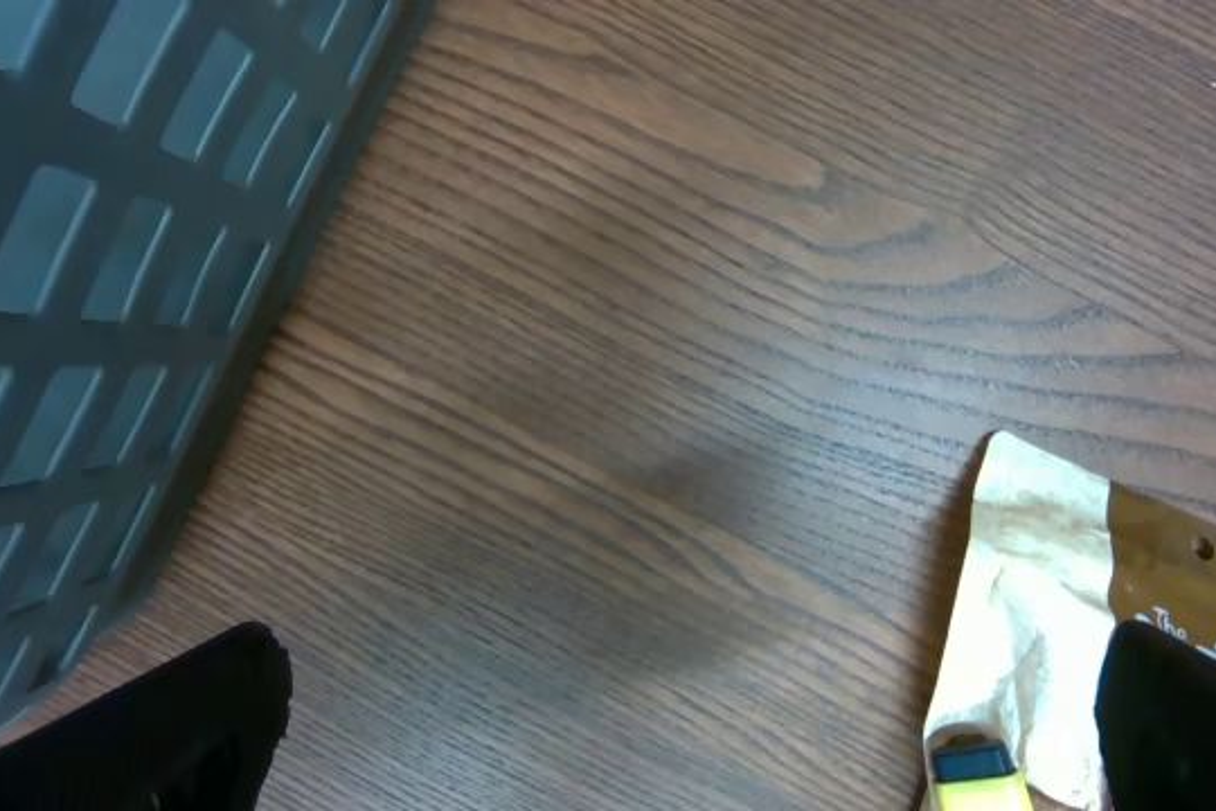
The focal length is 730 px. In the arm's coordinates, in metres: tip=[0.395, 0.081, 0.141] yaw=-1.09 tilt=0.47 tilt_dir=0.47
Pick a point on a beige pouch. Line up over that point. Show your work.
Beige pouch: at (1088, 559)
Spot straight below the gripper: (672, 516)
Gap right in the image ≈ 0.129 m
Gap up in the image ≈ -0.010 m
Image right, in the arm's axes = (cos(yaw), sin(yaw)) = (cos(-1.09), sin(-1.09)) = (0.462, -0.887)
Image up, in the arm's axes = (-sin(yaw), cos(yaw)) = (0.887, 0.462)
Move = gap right × image right + gap up × image up = 0.129 × (0.462, -0.887) + (-0.010) × (0.887, 0.462) = (0.051, -0.119) m
Goal = tip + move = (0.395, 0.081) + (0.051, -0.119) = (0.446, -0.038) m
Length of the move = √(0.051² + (-0.119)²) = 0.129 m
Already lined up (within 0.02 m)? 0.129 ≥ 0.02, so no
